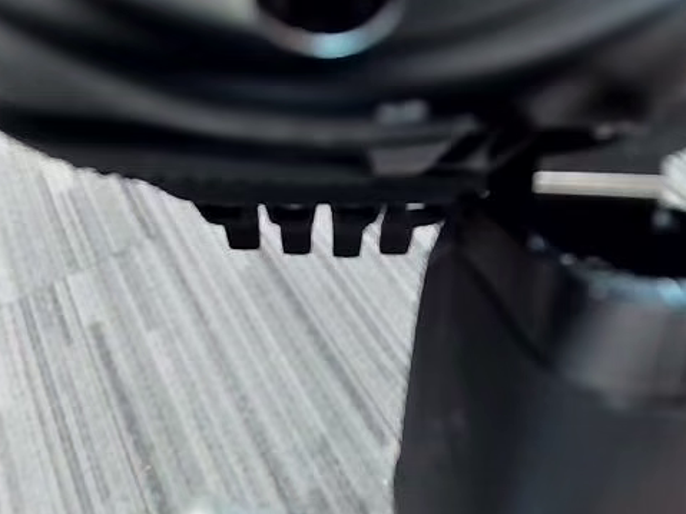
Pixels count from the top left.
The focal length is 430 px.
Question: Estimate depth: the point at (72, 424). [cm] Format: JSON
Answer: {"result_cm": 48.9}

Question: Estimate depth: the point at (115, 391). [cm] Format: JSON
Answer: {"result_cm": 51.0}

Question: Estimate depth: the point at (37, 365). [cm] Format: JSON
Answer: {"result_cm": 52.4}

Question: Estimate depth: the point at (569, 397). [cm] Format: JSON
Answer: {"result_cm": 4.9}

